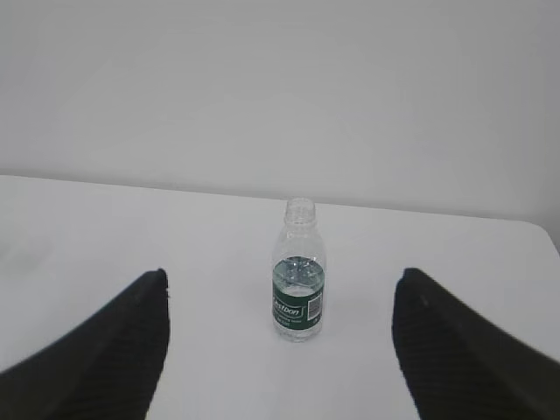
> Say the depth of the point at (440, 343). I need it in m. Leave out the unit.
0.093
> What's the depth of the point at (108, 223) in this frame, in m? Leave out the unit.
0.683
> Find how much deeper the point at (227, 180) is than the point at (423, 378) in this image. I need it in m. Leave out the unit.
0.671
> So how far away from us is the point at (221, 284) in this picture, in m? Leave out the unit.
0.572
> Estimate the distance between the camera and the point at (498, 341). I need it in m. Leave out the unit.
0.083
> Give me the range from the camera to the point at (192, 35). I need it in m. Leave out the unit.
0.625
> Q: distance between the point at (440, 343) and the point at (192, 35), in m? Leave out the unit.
0.615
